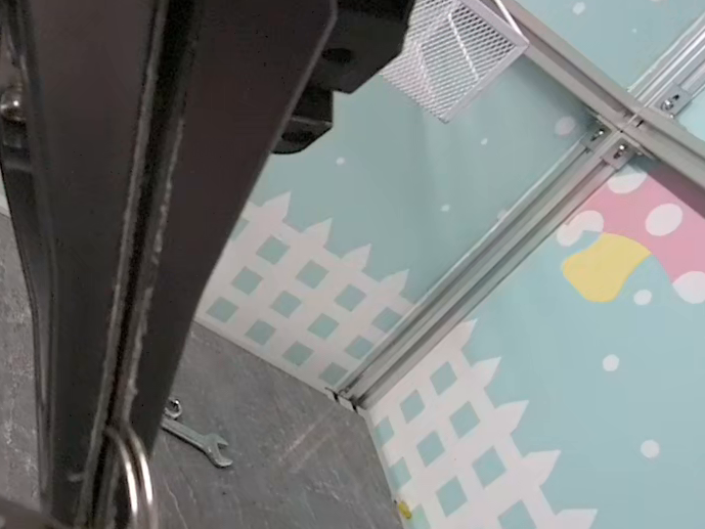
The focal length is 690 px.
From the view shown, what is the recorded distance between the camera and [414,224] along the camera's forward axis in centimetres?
86.0

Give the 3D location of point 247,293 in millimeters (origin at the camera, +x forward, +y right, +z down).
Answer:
(851, -131, 32)

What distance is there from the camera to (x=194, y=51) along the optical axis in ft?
0.31

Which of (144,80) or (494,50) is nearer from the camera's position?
(144,80)

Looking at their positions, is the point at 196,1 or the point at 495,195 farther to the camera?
the point at 495,195

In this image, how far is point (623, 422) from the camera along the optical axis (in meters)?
0.73

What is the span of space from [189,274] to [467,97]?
0.54 meters

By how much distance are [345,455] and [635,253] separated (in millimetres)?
339

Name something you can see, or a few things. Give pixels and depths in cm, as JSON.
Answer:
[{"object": "small wrench", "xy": [204, 440], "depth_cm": 62.1}]

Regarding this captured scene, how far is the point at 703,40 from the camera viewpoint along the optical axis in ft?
2.62

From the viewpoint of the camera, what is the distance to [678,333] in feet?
2.39

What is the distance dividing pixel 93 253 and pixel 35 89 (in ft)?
0.07

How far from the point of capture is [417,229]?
33.99 inches

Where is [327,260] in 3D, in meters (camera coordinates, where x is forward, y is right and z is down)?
(0.856, -0.036, -0.006)

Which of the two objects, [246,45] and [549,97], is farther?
[549,97]

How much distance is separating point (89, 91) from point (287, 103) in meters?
0.03

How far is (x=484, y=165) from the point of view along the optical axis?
2.757 feet

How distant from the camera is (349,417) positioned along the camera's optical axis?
862 millimetres
